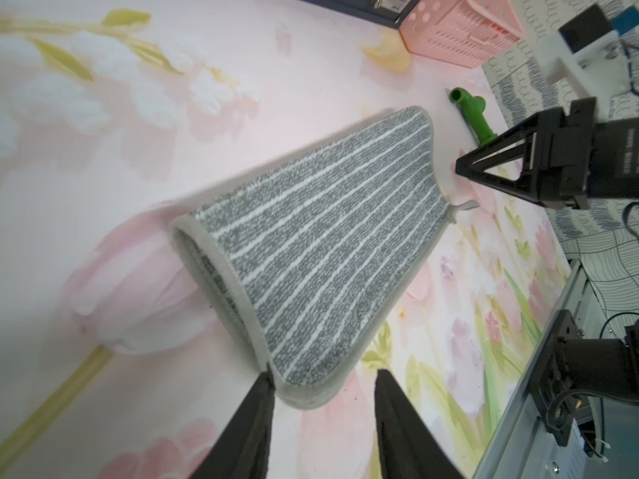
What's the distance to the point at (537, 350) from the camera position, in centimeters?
33.9
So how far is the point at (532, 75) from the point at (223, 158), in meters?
0.663
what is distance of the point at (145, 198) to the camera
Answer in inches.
5.6
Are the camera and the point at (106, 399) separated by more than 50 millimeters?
yes
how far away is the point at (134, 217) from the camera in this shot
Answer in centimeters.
13.8
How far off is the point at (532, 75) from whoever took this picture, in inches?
20.8
